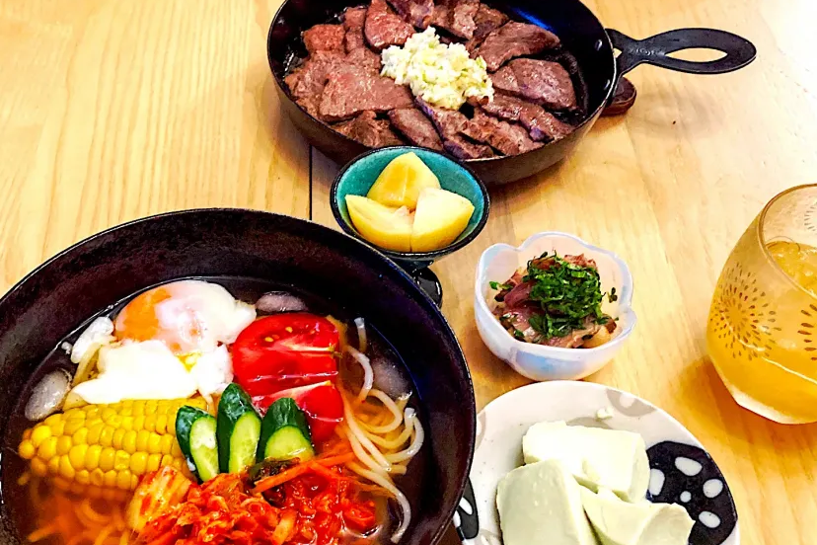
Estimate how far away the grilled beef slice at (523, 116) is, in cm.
56.6
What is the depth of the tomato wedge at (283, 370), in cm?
41.2
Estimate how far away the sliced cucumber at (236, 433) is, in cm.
37.2
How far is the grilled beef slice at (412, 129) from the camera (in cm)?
55.0
